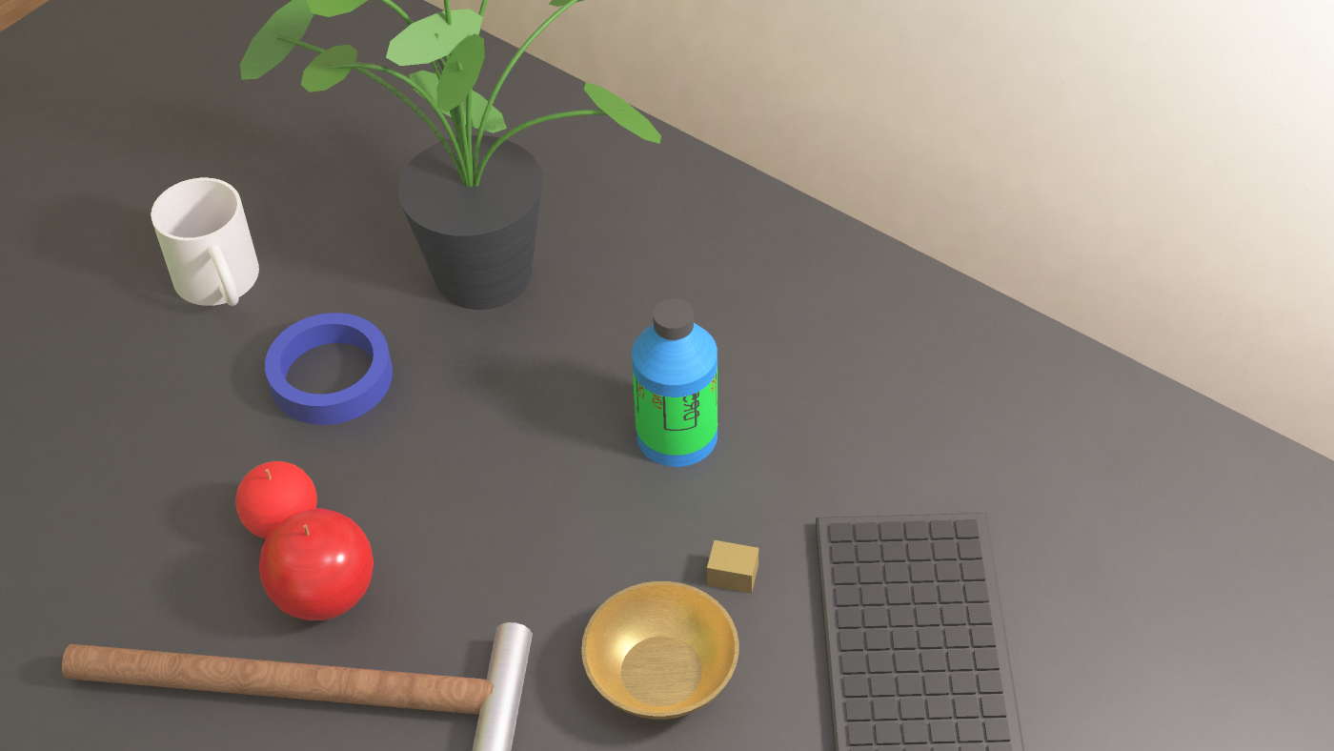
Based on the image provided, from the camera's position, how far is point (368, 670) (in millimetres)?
1319

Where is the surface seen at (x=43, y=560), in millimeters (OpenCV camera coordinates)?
(-477, 142, 1416)

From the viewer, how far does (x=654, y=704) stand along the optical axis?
4.323 feet

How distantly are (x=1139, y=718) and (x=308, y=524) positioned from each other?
0.608m

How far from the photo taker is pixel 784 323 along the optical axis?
155.5cm

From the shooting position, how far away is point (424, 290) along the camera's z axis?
5.216 feet

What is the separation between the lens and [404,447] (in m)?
1.479

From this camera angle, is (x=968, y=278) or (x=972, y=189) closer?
(x=968, y=278)

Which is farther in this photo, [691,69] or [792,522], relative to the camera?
[691,69]

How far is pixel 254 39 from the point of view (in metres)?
1.481

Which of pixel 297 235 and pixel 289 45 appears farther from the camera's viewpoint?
pixel 297 235

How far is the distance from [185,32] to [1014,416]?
35.56 inches

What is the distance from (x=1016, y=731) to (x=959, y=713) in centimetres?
4.1

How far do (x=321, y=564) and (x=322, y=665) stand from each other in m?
0.073

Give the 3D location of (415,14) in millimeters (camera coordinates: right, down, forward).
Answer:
(-248, -356, 1831)

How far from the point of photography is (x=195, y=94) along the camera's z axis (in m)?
1.762

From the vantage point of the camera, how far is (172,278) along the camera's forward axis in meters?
1.579
